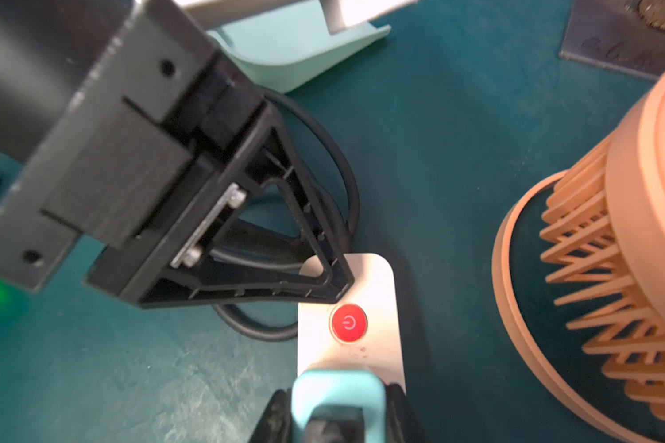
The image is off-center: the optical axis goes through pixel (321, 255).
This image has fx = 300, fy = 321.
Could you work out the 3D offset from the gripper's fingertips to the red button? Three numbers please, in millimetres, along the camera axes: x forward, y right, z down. (43, 5, -17)
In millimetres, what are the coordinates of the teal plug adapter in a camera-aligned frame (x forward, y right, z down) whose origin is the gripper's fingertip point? (-11, -2, -14)
